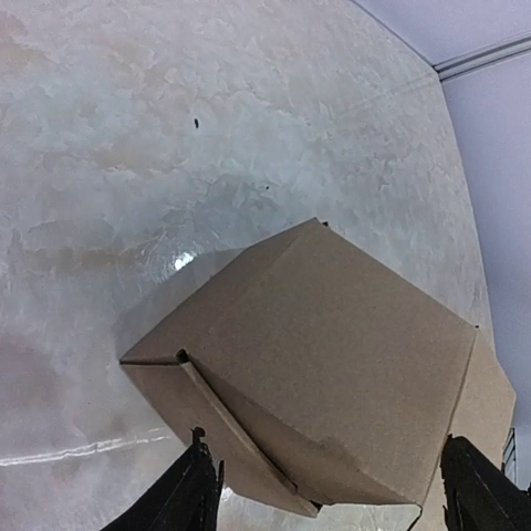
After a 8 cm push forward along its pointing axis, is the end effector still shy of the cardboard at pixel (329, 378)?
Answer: no
